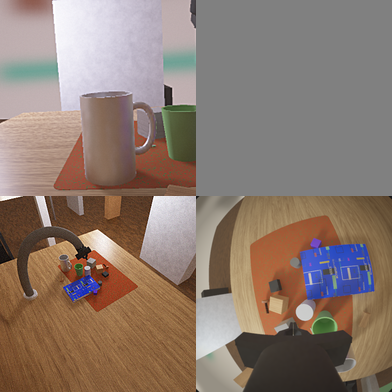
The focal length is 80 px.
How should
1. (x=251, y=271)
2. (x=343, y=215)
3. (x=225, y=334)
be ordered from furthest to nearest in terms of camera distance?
(x=225, y=334)
(x=251, y=271)
(x=343, y=215)

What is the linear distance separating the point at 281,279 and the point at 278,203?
16.67 inches

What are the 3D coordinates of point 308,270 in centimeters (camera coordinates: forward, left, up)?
(23.8, -4.3, 6.8)

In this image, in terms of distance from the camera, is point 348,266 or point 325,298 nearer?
point 348,266

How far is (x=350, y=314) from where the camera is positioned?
0.228 meters

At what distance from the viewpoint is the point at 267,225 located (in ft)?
0.948

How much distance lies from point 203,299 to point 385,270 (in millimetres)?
1643

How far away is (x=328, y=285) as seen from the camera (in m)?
0.224

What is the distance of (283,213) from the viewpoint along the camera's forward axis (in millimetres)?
255

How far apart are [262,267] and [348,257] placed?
0.308m

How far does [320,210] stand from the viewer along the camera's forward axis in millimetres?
206

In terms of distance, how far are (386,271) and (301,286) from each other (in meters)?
0.324

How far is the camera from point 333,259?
0.688ft

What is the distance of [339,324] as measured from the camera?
9.59 inches

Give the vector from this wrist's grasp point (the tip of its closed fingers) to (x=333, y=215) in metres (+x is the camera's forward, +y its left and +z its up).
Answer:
(0.061, -0.149, 0.350)

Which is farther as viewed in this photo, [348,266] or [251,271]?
[251,271]

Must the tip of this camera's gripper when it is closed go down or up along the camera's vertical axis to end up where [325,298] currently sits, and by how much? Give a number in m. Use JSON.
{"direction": "up", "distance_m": 0.041}

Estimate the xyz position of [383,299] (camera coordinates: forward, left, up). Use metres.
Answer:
(0.177, -0.311, -0.019)

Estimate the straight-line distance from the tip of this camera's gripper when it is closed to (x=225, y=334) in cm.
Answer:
144.7

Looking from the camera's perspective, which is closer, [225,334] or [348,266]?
[348,266]

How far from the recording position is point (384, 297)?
0.568 feet

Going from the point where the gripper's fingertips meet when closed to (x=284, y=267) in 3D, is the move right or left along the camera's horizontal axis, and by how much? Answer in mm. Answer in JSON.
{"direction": "left", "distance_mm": 31}

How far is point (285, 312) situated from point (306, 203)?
0.486 meters

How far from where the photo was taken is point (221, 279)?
189.2 centimetres

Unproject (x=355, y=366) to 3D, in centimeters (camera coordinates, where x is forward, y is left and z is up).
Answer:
(22.3, -30.2, -35.3)

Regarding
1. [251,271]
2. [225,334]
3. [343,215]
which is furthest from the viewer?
[225,334]

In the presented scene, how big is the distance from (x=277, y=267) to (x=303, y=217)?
0.761 feet
